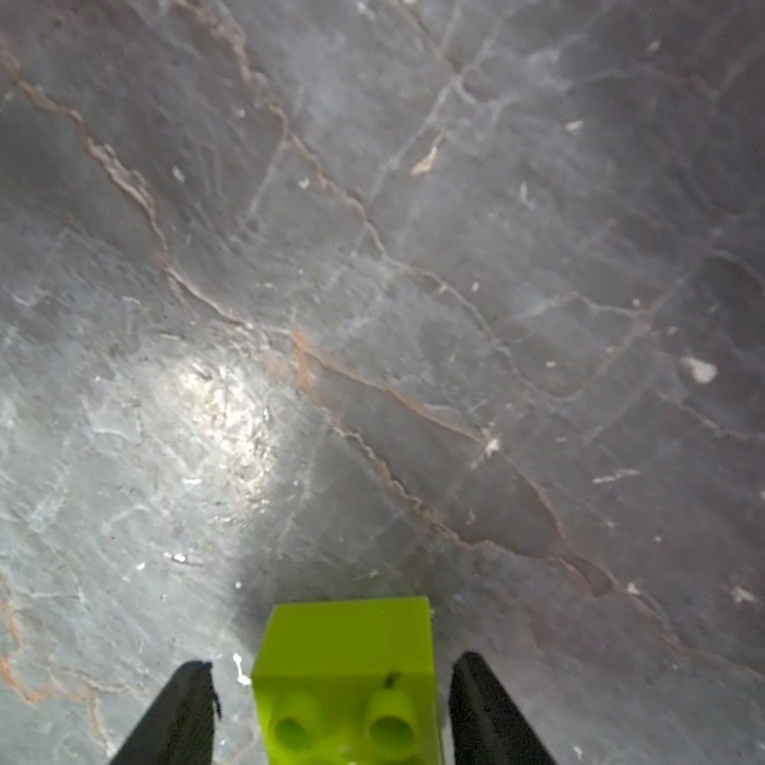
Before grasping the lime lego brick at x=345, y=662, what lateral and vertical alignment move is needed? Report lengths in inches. 0.1 to the right and 0.5 up
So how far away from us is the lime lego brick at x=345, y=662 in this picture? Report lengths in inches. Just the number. 3.4
